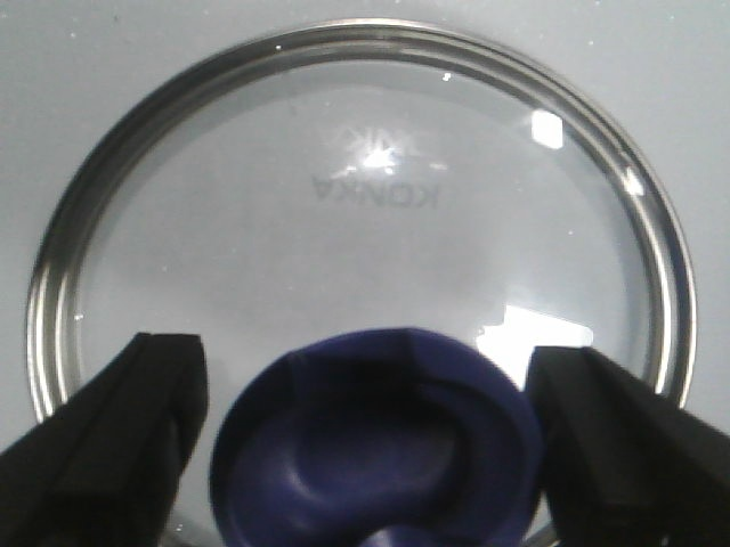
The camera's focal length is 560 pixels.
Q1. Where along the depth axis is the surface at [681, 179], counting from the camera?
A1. Its depth is about 15.8 centimetres.

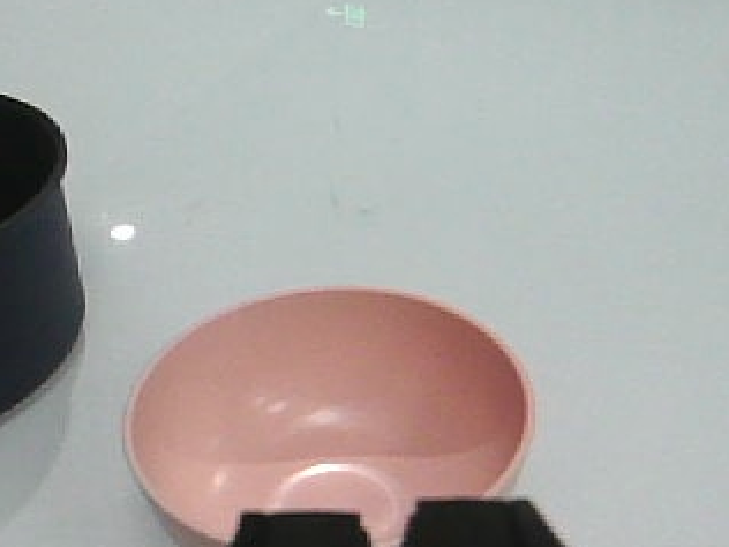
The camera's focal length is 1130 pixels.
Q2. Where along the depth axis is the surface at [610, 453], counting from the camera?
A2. Its depth is about 43.8 centimetres.

